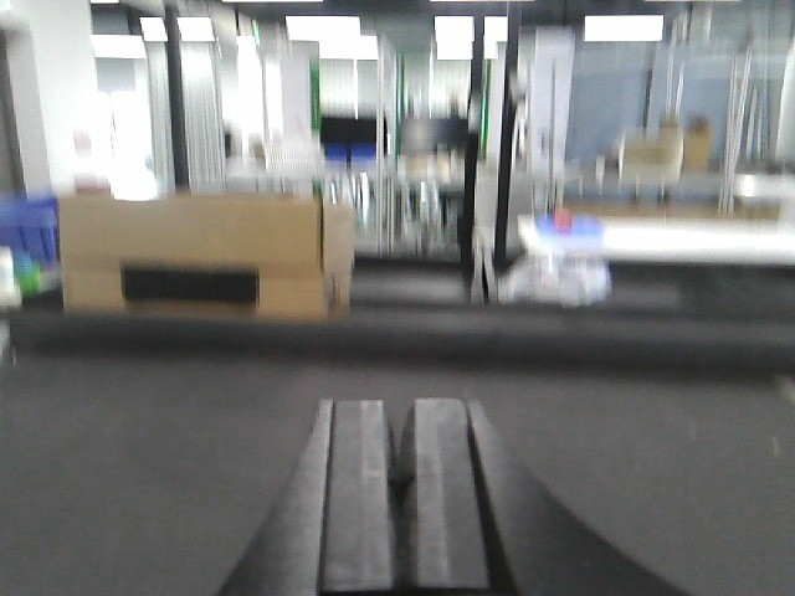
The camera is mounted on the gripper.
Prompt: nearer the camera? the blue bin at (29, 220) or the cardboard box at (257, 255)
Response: the cardboard box

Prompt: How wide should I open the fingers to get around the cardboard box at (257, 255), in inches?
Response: roughly 7.9 in

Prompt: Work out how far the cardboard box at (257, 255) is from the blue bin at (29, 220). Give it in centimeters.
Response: roughly 98.7 cm

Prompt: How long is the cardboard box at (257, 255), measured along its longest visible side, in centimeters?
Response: roughly 50.5 cm

